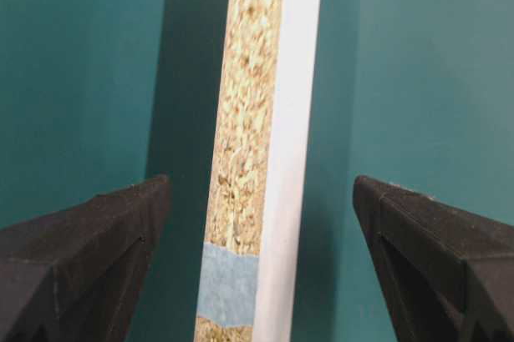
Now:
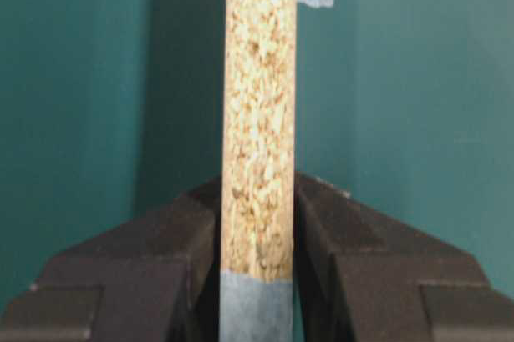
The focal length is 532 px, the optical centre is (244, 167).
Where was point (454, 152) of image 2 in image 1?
[419, 150]
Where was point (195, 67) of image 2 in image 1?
[191, 76]
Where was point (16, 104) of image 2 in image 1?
[30, 111]
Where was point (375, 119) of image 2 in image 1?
[350, 122]
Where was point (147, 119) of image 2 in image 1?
[148, 124]
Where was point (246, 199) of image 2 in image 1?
[229, 185]
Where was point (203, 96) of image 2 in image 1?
[198, 102]
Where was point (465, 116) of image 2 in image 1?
[429, 118]
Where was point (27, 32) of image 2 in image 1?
[40, 47]
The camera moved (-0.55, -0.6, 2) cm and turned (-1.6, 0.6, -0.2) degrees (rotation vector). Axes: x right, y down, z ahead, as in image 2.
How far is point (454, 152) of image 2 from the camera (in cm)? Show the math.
Match in image 1: (419, 150)
Lens distortion: small
Without the rotation = (419, 150) rotated by (1.6, -0.6, 0.2) degrees = (413, 136)
Shift in x = 413 − 454 = -41 px
Pixels from centre = 413 − 244 = 169 px
Depth = (focal length × move right − pixels from centre × move ahead) ÷ shift = (532 × (-0.55) − 169 × 2) ÷ (-41) = (-292.6 − 338) ÷ (-41) = -630.6 ÷ (-41) = 15.4 cm
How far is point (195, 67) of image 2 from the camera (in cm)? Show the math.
Match in image 1: (191, 76)
Lens distortion: small
Without the rotation = (191, 76) rotated by (1.6, -0.6, 0.2) degrees = (185, 60)
Shift in x = 185 − 195 = -10 px
Pixels from centre = 185 − 244 = -59 px
Depth = (focal length × move right − pixels from centre × move ahead) ÷ shift = (532 × (-0.55) − (-59) × 2) ÷ (-10) = (-292.6 − (-118)) ÷ (-10) = -174.6 ÷ (-10) = 17.5 cm
